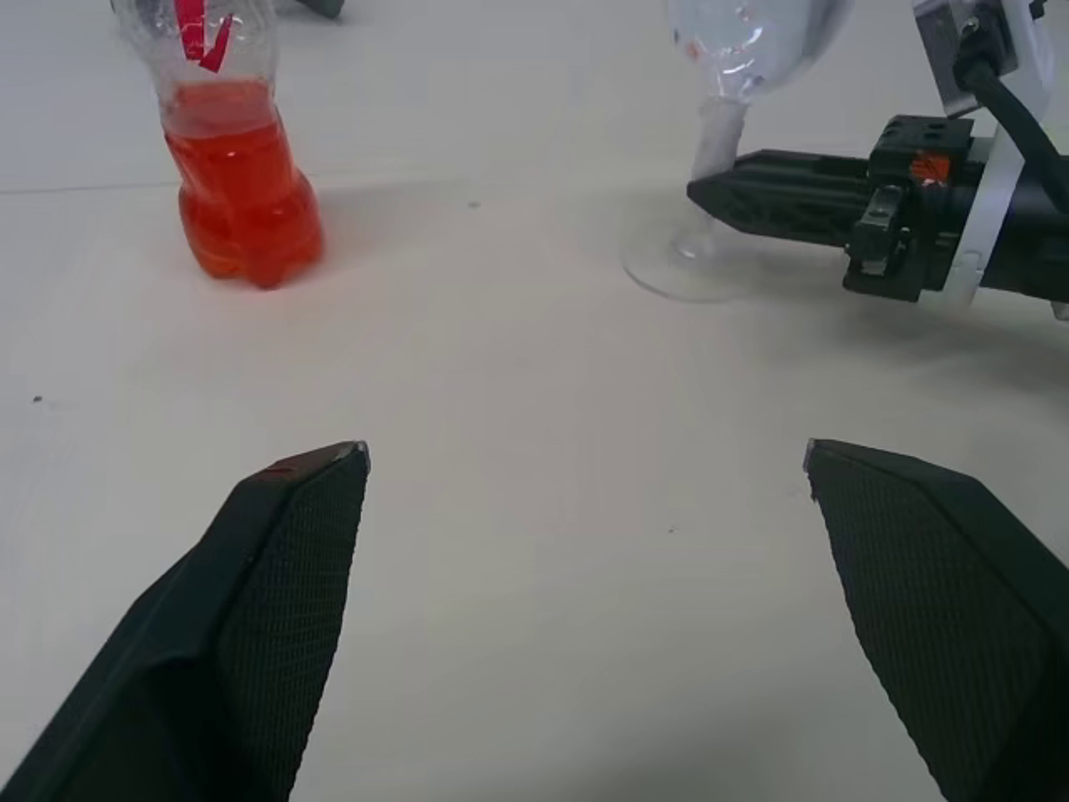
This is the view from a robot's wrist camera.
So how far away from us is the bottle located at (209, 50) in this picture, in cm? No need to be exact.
22 cm
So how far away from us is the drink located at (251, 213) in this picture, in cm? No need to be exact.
27 cm
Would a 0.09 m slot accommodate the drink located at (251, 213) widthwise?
yes
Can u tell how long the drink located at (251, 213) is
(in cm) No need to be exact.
9 cm
